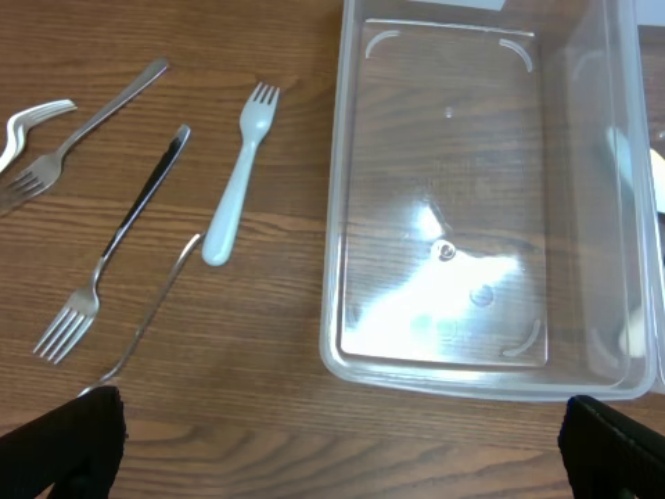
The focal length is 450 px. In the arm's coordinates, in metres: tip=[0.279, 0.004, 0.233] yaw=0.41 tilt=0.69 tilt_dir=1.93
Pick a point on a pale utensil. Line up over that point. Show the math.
Pale utensil: at (28, 118)
Going straight down, the gripper lands at: (328, 373)
Gap right in the picture ≈ -0.247 m
Gap up in the picture ≈ 0.195 m
Picture right, in the arm's axes = (cos(yaw), sin(yaw)) = (cos(0.41), sin(0.41)) = (0.917, 0.399)
Picture up, in the arm's axes = (-sin(yaw), cos(yaw)) = (-0.399, 0.917)
Move = gap right × picture right + gap up × picture up = -0.247 × (0.917, 0.399) + 0.195 × (-0.399, 0.917) = (-0.304, 0.080) m
Goal = tip + move = (0.279, 0.004) + (-0.304, 0.080) = (-0.025, 0.084) m
Length of the move = √((-0.304)² + 0.080²) = 0.314 m
Lined up to begin with (within 0.02 m)? 0.314 ≥ 0.02, so no
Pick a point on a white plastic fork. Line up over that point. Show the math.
White plastic fork: at (255, 119)
Going straight down, the gripper lands at: (328, 373)
Gap right in the picture ≈ -0.064 m
Gap up in the picture ≈ 0.200 m
Picture right, in the arm's axes = (cos(yaw), sin(yaw)) = (cos(0.41), sin(0.41)) = (0.917, 0.399)
Picture up, in the arm's axes = (-sin(yaw), cos(yaw)) = (-0.399, 0.917)
Move = gap right × picture right + gap up × picture up = -0.064 × (0.917, 0.399) + 0.200 × (-0.399, 0.917) = (-0.138, 0.158) m
Goal = tip + move = (0.279, 0.004) + (-0.138, 0.158) = (0.141, 0.162) m
Length of the move = √((-0.138)² + 0.158²) = 0.210 m
Lined up to begin with (within 0.02 m)? 0.210 ≥ 0.02, so no
